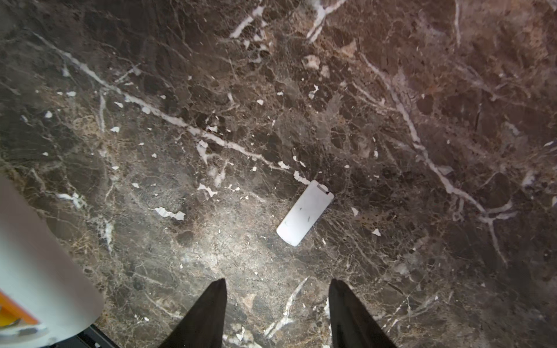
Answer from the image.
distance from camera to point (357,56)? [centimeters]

Along the camera's viewing axis, point (357,56) is 18.1 centimeters out.

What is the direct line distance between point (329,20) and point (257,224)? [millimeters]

The straight-line distance between point (329,20) and point (257,224) is 192 millimeters.

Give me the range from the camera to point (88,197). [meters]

In this image, the depth of point (88,197) is roughly 0.196 meters.

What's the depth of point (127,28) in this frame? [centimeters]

In this image, the depth of point (127,28) is roughly 18.8 centimeters.

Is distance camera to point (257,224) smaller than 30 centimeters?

yes

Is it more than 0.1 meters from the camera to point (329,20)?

yes

